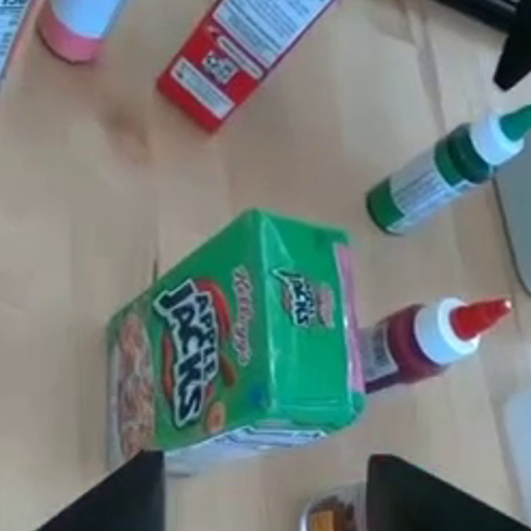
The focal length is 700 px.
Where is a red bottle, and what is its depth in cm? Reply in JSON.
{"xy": [429, 335], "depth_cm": 30.8}
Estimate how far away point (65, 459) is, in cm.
30.0
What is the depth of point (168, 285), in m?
0.28
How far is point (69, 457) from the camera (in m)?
0.30
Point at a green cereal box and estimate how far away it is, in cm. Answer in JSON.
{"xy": [234, 352], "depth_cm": 23.4}
